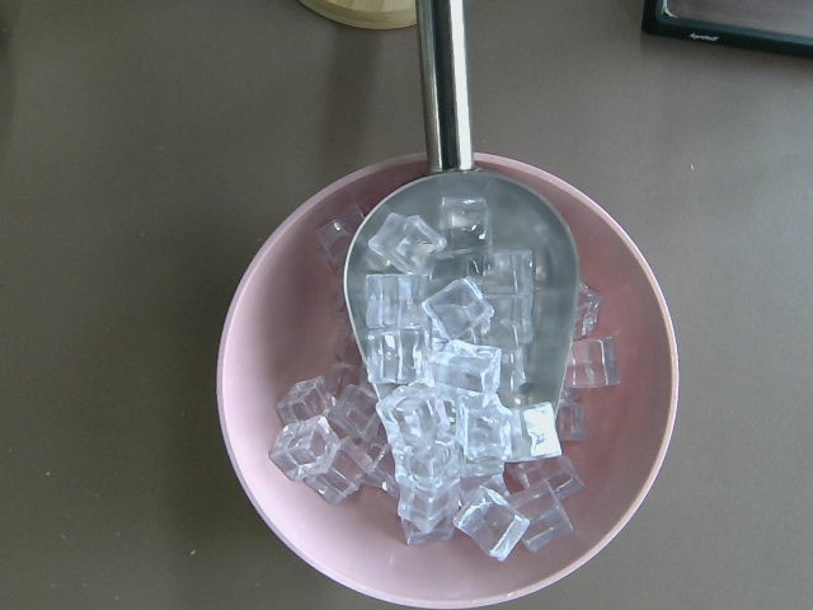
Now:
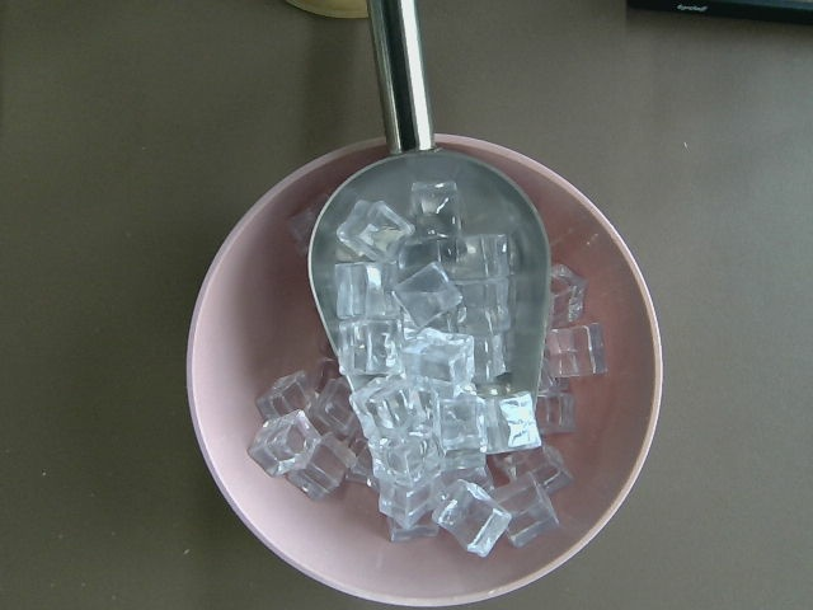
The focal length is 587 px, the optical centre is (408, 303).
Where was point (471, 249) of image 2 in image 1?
[501, 264]
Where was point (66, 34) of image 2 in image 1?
[85, 30]
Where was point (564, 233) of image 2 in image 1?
[584, 250]
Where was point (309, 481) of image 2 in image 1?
[326, 484]
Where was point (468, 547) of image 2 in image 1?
[490, 552]
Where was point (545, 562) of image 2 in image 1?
[561, 566]
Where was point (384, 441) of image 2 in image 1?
[408, 448]
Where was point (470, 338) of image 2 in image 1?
[498, 350]
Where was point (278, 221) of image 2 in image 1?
[309, 230]
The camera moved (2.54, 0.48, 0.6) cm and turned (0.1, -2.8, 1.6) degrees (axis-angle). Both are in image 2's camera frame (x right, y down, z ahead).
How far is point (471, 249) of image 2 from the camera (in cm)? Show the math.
Same point in image 1: (501, 264)
Lens distortion: small
Corrected for the turn = (501, 264) rotated by (-0.1, 2.8, -1.6) degrees = (530, 262)
Disparity in x = 530 - 471 = 59 px
Pixels from centre = 530 - 408 = 122 px
Depth = (focal length · move right - pixels from centre · move ahead) / disparity = (587 · 2.54 - 122 · 0.6) / 59 = (1490.98 - 73.2) / 59 = 1417.78 / 59 = 24.0 cm
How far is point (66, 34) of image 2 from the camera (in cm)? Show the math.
Same point in image 1: (85, 30)
Lens distortion: small
Corrected for the turn = (85, 30) rotated by (-0.1, 2.8, -1.6) degrees = (114, 47)
Disparity in x = 114 - 66 = 48 px
Pixels from centre = 114 - 408 = -294 px
Depth = (focal length · move right - pixels from centre · move ahead) / disparity = (587 · 2.54 - (-294) · 0.6) / 48 = (1490.98 - (-176.4)) / 48 = 1667.38 / 48 = 34.7 cm
